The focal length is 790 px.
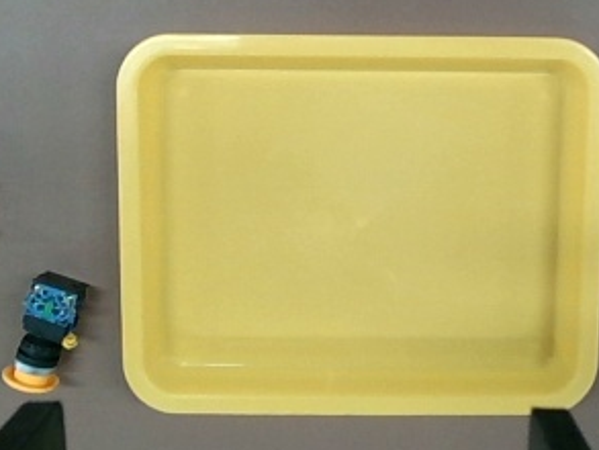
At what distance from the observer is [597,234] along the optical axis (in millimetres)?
540

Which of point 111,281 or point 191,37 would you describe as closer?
point 191,37

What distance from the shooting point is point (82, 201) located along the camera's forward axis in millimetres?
585

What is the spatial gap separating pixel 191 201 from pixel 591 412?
33.4 centimetres

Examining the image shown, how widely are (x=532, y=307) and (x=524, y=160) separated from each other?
109mm

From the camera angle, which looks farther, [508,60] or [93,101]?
[93,101]

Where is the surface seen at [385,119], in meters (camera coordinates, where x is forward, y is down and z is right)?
(0.558, -0.075, 0.061)

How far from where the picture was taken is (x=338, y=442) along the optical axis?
0.608 meters

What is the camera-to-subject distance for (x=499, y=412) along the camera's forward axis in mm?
563

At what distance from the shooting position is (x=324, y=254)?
1.904ft

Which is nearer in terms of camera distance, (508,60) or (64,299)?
(508,60)

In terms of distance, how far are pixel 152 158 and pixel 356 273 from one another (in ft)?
0.549

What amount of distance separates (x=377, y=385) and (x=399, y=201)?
0.133 metres

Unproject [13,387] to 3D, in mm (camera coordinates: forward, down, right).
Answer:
(617, 119, -211)

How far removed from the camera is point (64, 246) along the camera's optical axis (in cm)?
59.3

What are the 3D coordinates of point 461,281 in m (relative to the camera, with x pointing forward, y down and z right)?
(0.578, 0.040, 0.118)

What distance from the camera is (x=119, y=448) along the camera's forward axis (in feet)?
2.039

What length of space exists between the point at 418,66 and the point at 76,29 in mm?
242

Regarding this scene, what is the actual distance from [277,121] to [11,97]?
0.190 metres

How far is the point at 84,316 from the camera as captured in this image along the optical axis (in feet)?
1.977

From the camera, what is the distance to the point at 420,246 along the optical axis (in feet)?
1.885
